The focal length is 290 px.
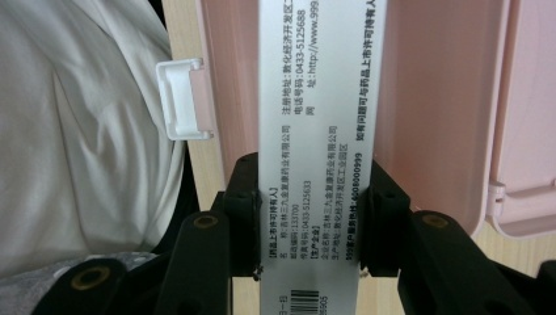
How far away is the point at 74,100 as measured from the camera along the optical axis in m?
0.24

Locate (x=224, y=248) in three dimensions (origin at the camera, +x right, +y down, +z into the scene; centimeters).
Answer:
(-1.1, 1.9, 6.0)

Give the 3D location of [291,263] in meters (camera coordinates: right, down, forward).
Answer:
(0.004, 0.032, 0.085)

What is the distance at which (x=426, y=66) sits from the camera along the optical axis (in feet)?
0.69

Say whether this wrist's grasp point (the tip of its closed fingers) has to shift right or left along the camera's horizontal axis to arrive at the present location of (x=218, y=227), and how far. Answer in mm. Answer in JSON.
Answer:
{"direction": "left", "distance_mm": 23}

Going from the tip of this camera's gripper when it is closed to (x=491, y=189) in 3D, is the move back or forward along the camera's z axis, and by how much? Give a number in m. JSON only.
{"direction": "forward", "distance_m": 0.055}

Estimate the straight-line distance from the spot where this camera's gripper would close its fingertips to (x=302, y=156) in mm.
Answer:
36

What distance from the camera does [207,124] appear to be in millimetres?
151

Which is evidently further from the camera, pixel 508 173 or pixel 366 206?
pixel 508 173

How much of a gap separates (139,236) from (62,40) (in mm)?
213

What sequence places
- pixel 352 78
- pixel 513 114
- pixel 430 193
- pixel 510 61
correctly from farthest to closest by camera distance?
pixel 430 193 > pixel 513 114 > pixel 510 61 > pixel 352 78

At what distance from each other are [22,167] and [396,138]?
0.31 metres

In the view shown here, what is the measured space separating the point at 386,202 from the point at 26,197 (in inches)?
10.35

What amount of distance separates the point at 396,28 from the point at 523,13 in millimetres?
95

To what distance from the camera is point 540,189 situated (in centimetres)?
20.7

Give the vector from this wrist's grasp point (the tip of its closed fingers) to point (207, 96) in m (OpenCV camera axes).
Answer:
(-0.045, -0.038, 0.035)

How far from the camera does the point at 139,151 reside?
0.943ft

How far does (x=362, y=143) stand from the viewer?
75 millimetres

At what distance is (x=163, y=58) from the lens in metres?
0.29

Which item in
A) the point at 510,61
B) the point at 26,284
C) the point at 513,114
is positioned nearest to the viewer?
the point at 510,61

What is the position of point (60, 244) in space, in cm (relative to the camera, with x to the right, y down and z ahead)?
(-19.5, 7.9, 25.5)

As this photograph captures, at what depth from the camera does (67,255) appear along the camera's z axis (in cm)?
26.6

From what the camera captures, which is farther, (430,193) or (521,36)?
(430,193)

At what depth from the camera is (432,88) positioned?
0.677 feet

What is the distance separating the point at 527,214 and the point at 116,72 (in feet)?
1.17

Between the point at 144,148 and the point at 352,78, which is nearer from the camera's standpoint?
the point at 352,78
